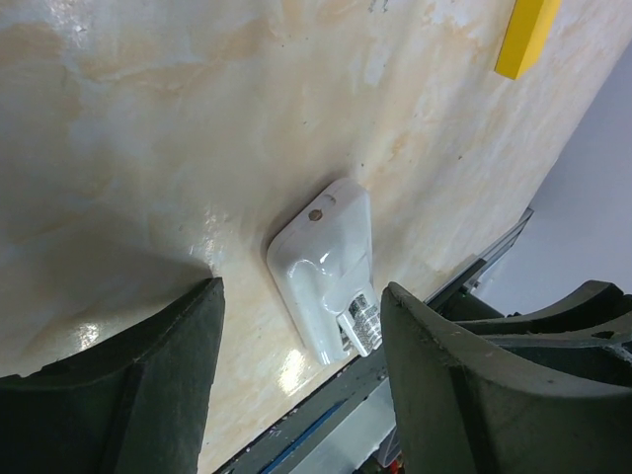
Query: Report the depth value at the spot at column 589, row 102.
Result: about 556 mm
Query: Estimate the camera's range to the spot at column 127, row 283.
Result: about 117 mm
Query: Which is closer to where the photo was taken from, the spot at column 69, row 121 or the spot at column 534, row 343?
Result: the spot at column 69, row 121
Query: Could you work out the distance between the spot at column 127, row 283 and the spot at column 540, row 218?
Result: about 751 mm
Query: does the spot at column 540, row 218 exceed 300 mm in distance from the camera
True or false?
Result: true
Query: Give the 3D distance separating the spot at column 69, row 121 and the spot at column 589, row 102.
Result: about 637 mm
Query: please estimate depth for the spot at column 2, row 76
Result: about 69 mm
